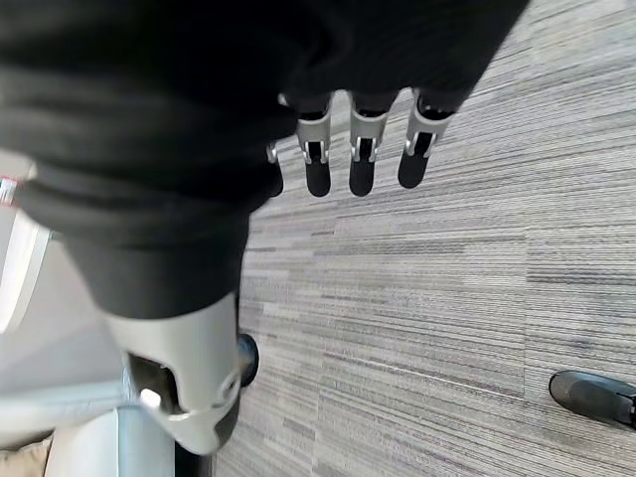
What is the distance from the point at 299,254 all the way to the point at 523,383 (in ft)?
1.84

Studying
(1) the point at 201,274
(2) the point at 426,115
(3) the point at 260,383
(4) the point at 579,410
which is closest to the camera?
(1) the point at 201,274

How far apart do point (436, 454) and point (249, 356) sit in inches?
21.43

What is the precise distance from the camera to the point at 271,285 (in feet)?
3.07

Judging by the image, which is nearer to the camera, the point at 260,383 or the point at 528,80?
the point at 528,80

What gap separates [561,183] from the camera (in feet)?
1.71

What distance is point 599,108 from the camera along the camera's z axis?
1.648 feet

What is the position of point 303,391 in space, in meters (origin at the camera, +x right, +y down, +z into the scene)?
(0.000, 0.352, 0.802)

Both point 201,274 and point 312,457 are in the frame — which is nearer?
point 201,274

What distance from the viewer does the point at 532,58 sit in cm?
57.6

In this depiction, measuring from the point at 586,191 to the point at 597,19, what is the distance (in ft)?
0.98

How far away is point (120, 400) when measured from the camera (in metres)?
0.96

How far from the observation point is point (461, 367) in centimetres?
58.1

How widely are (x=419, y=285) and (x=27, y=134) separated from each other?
670 mm

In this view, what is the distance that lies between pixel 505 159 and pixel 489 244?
0.521ft

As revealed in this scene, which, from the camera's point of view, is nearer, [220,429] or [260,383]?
[220,429]

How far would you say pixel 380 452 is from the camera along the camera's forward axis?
0.65 metres

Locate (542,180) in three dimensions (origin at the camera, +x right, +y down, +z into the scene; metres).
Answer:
(0.406, -0.123, 0.540)

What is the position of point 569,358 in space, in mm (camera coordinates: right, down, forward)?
(410, 163, 487)

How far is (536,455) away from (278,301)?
626 mm

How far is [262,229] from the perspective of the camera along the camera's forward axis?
1004 mm

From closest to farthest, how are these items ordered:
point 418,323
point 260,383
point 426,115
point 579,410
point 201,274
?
point 201,274
point 426,115
point 579,410
point 418,323
point 260,383

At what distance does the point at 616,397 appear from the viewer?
1.425ft
